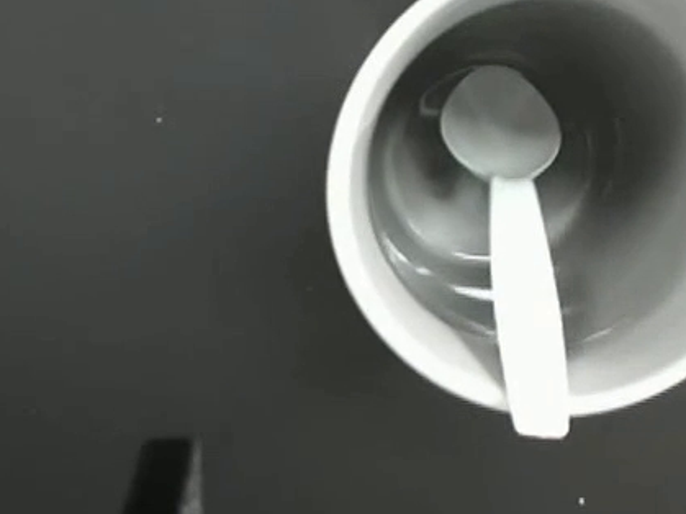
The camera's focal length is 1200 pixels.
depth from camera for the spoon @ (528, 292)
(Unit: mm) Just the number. 245
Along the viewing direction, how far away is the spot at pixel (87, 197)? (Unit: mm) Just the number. 352
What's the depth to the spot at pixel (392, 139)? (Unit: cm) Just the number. 34.1
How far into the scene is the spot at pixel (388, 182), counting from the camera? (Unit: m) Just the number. 0.341
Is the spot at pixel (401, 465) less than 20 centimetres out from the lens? No.
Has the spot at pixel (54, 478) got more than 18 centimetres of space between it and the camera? Yes.
